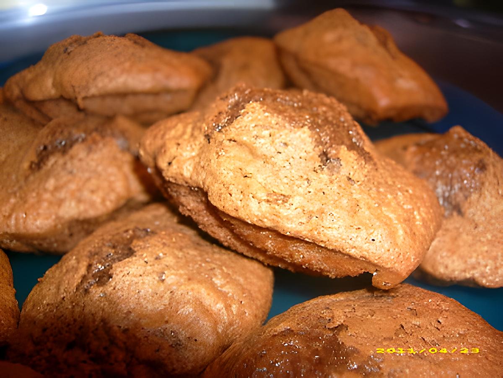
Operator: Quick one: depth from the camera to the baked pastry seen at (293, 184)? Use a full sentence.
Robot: The camera sees the baked pastry seen at (293, 184) at a depth of 13.4 cm.
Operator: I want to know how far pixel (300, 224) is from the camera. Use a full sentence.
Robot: Measured from the camera, pixel (300, 224) is 13.1 cm away.
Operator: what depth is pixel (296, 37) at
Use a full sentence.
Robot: Pixel (296, 37) sits 19.1 cm from the camera.
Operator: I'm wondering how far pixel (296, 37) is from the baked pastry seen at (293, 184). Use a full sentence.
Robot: The real-world distance between the baked pastry seen at (293, 184) and pixel (296, 37) is approximately 7.4 cm.
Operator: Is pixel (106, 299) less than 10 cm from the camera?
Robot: no
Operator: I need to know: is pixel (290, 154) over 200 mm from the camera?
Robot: no
